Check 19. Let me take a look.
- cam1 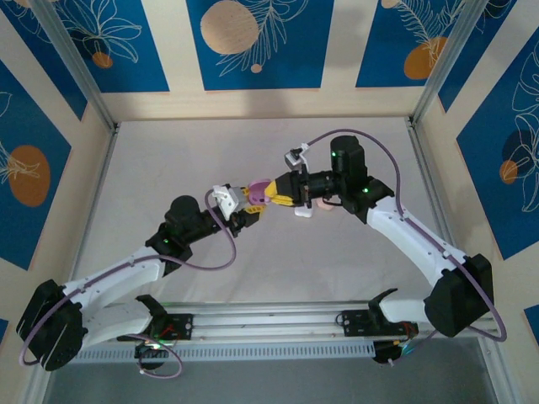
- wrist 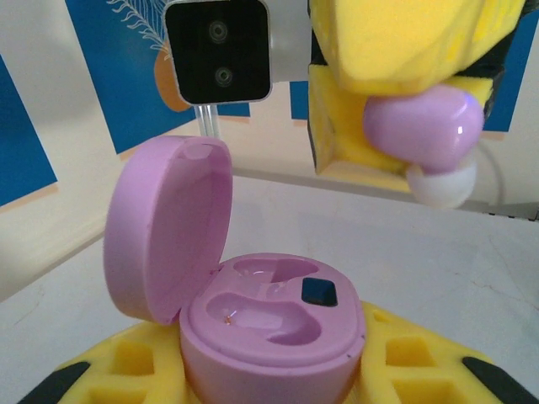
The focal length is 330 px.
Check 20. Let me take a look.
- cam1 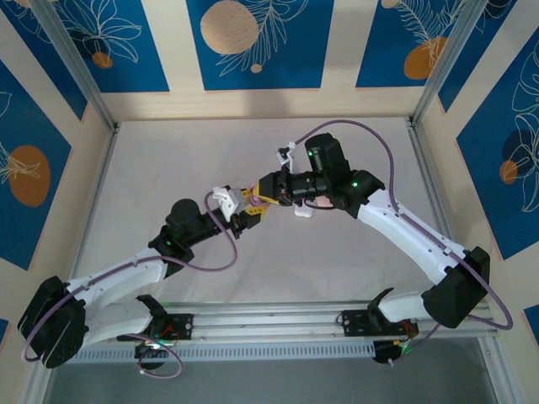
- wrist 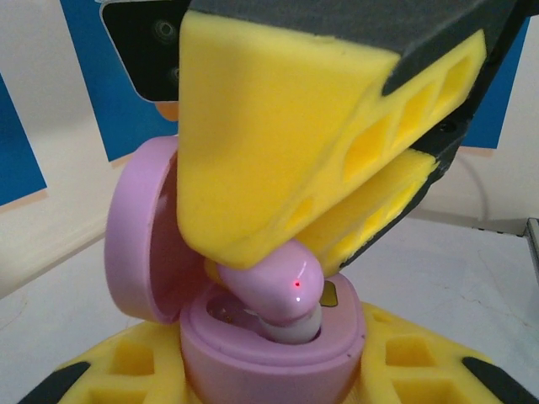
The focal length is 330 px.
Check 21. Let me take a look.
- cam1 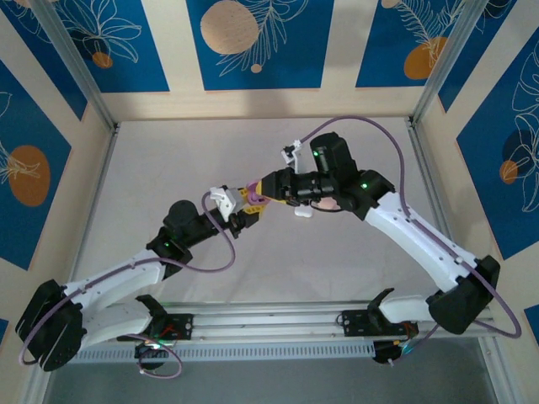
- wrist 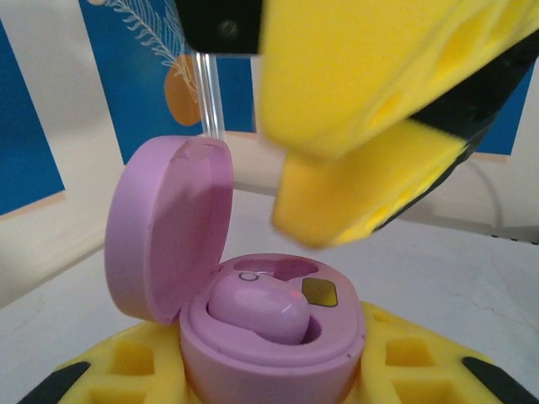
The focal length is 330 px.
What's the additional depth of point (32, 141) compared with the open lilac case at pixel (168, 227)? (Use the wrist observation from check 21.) about 437 millimetres
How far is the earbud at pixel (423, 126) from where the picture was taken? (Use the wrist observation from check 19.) about 58 millimetres
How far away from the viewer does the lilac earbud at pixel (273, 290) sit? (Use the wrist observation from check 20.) about 53 millimetres
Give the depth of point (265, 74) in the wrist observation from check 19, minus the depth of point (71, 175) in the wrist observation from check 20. -447 millimetres
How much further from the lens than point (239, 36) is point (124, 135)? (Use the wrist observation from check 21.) about 523 millimetres
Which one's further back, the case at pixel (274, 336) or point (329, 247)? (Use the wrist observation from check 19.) point (329, 247)
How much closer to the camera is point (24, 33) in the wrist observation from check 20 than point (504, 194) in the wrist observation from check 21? 118 millimetres
